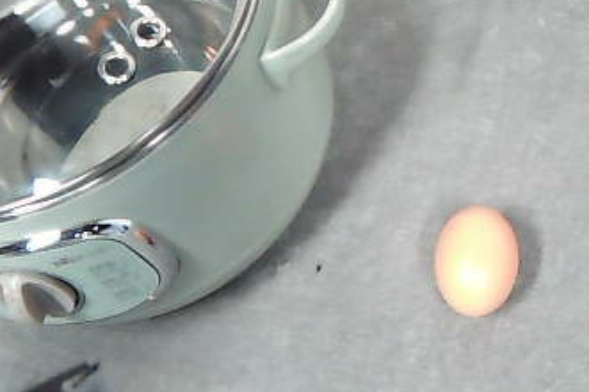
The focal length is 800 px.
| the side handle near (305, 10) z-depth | 40.6 cm |
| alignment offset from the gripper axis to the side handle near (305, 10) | Left 4.6 cm, up 2.9 cm |
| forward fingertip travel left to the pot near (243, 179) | 26.0 cm |
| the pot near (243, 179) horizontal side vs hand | Left |
